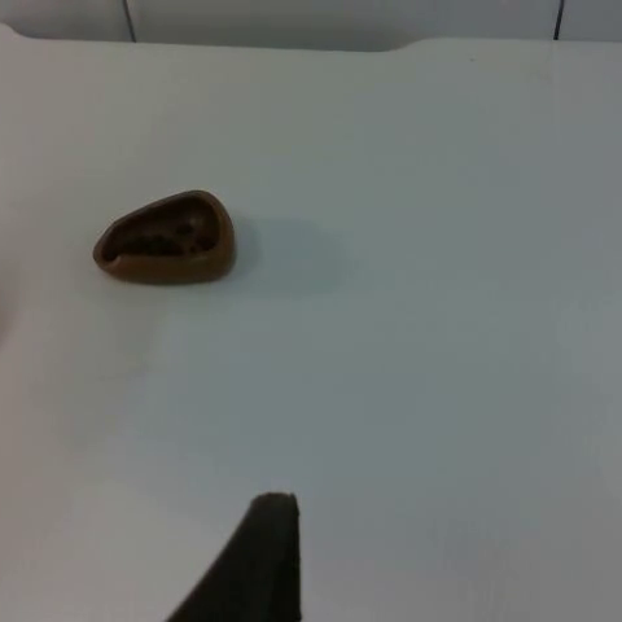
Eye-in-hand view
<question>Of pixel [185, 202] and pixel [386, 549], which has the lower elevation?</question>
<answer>Pixel [386, 549].</answer>
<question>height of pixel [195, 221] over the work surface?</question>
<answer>2.8 cm.</answer>
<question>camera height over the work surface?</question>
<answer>38.5 cm.</answer>
